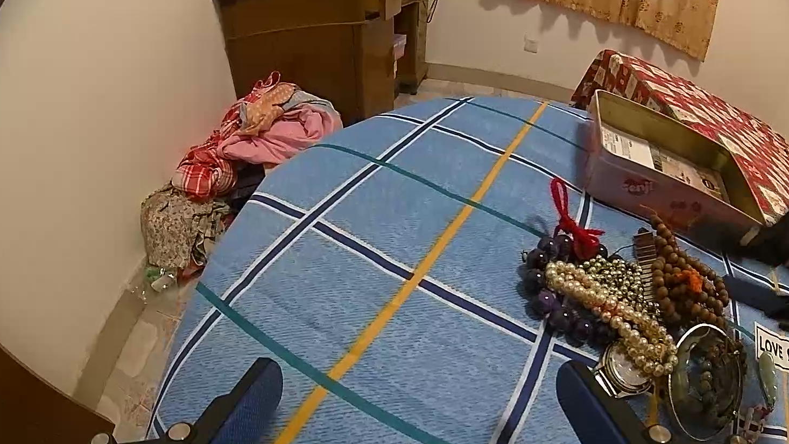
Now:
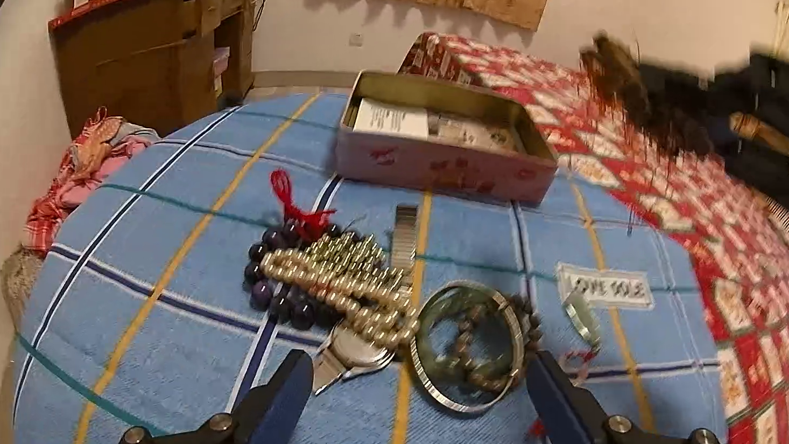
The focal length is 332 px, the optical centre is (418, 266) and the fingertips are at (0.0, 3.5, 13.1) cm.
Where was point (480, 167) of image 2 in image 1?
[709, 215]
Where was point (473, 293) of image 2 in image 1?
[716, 338]
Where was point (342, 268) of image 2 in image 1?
[622, 292]
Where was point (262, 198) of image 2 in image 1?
[524, 200]
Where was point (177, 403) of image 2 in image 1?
[444, 404]
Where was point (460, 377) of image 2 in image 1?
[699, 411]
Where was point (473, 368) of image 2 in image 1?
[710, 405]
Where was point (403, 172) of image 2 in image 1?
[645, 204]
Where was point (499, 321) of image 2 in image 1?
[729, 366]
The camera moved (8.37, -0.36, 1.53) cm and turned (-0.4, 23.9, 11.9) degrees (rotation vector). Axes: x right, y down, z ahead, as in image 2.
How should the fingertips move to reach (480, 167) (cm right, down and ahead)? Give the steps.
In image 1: (709, 215)
Lens distortion: too large to triangulate
Depth by eye ≈ 27.0 cm
Right of the camera ≈ 5.3 cm
Down from the camera ≈ -8.4 cm
From the fingertips = (right, down, depth) - fingertips = (5.3, -8.4, 27.0) - (0.0, 3.5, 13.1) = (5.3, -11.9, 13.9) cm
Between the fingers? no
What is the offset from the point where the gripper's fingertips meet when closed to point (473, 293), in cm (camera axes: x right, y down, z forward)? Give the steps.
In image 1: (716, 338)
Lens distortion: too large to triangulate
Depth by eye ≈ 18.6 cm
Right of the camera = (x - centre x) · depth / focal length = (473 - 418) · 18.6 / 332 = 3.1 cm
Down from the camera = (y - centre y) · depth / focal length = (293 - 266) · 18.6 / 332 = 1.5 cm
From the fingertips = (right, down, depth) - fingertips = (3.1, 1.5, 18.6) - (0.0, 3.5, 13.1) = (3.1, -2.0, 5.5) cm
Between the fingers? no
